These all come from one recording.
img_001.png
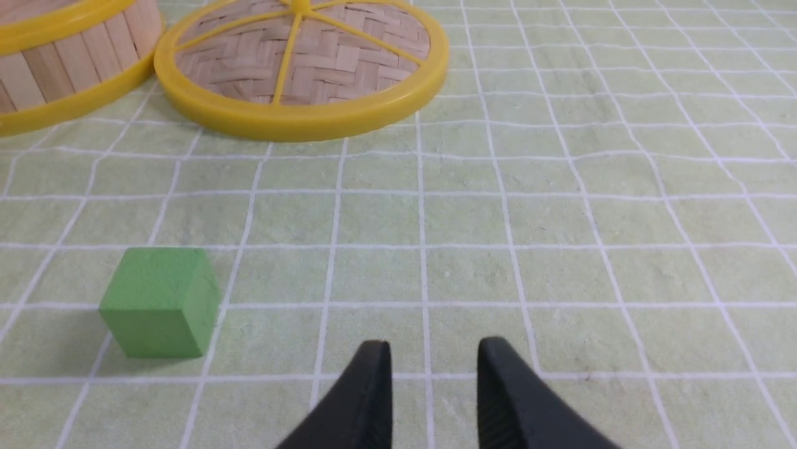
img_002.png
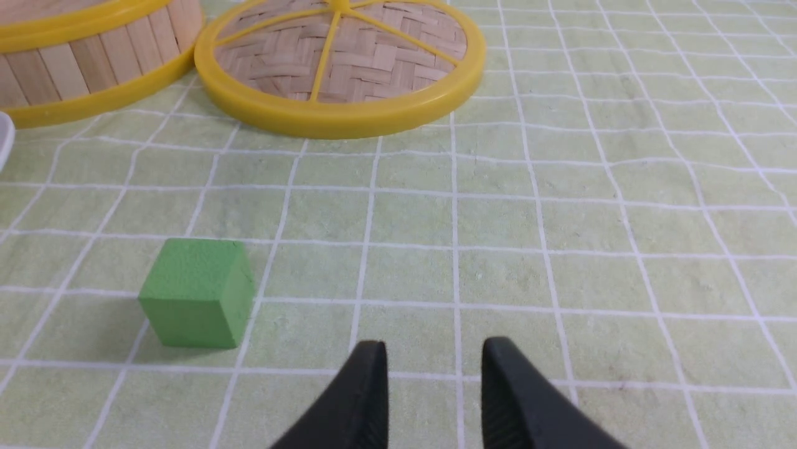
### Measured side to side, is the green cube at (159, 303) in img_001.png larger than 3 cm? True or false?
True.

